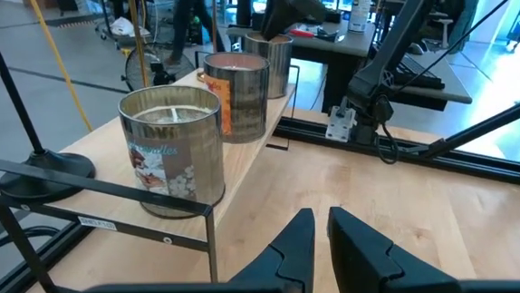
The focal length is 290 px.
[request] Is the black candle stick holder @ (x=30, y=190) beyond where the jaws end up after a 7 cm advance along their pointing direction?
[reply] Yes
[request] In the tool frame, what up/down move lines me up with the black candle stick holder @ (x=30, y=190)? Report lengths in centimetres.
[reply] Down 4.5 cm
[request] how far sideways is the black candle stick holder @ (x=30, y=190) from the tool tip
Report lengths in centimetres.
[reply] Left 22.7 cm
